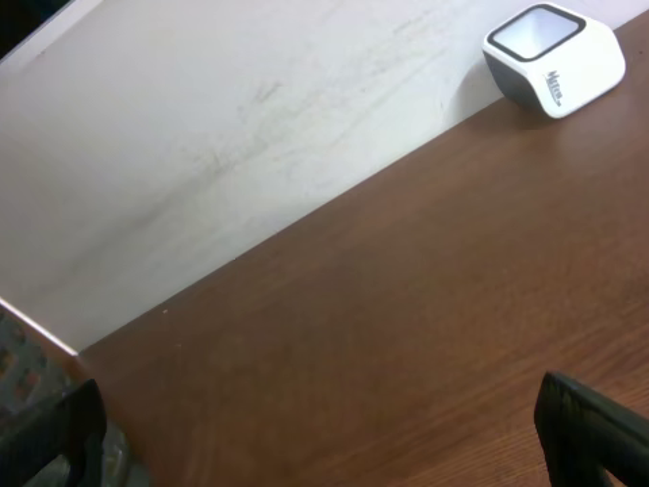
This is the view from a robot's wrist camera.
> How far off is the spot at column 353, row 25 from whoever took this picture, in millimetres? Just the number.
531
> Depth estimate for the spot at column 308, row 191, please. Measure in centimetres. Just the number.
63.2
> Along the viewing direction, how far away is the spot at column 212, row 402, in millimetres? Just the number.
416
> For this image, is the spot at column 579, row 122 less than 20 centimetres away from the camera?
No.
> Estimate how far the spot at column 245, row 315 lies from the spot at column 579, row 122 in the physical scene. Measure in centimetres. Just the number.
40.8
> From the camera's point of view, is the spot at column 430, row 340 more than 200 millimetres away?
Yes.
